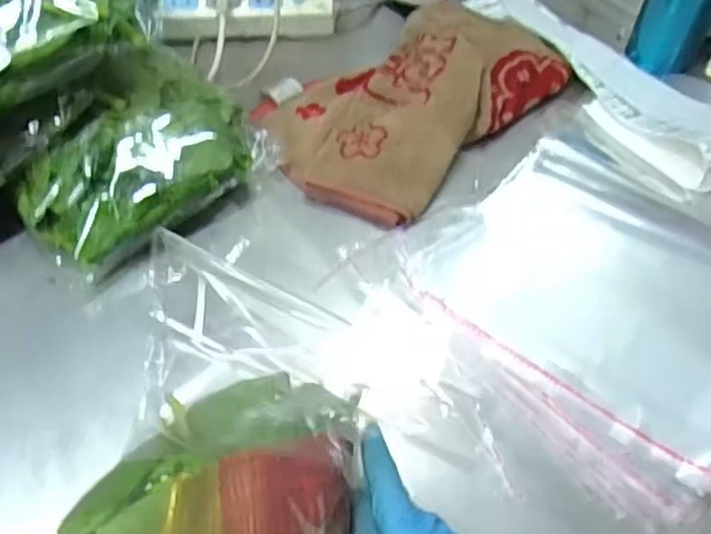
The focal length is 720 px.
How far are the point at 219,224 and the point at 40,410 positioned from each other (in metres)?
0.200

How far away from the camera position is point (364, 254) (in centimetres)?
58.5

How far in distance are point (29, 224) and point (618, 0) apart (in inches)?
25.36

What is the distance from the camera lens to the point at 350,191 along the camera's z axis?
1.990 feet

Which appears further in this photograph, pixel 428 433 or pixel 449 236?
pixel 449 236

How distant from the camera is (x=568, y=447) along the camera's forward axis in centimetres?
49.3

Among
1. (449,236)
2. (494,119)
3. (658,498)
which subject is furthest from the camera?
(494,119)

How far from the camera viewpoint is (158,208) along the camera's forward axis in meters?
0.569

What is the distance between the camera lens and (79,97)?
56.3cm

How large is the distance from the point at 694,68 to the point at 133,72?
543mm

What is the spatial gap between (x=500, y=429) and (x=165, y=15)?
0.507 meters

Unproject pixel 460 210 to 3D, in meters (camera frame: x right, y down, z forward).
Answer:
(0.088, -0.048, 0.606)

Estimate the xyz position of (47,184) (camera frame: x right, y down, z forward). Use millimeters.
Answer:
(-243, -65, 566)

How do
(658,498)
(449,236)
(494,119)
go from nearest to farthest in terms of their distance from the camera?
(658,498) < (449,236) < (494,119)

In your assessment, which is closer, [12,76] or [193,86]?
[12,76]

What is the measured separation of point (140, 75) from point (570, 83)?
1.298 ft

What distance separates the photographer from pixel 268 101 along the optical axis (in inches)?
26.65

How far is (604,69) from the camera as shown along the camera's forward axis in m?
0.707

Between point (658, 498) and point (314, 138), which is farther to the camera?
point (314, 138)

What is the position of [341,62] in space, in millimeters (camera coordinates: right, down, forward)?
(-16, -225, 796)

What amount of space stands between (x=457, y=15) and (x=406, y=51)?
0.271 ft

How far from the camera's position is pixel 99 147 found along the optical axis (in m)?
0.567

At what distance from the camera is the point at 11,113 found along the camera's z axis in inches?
21.23
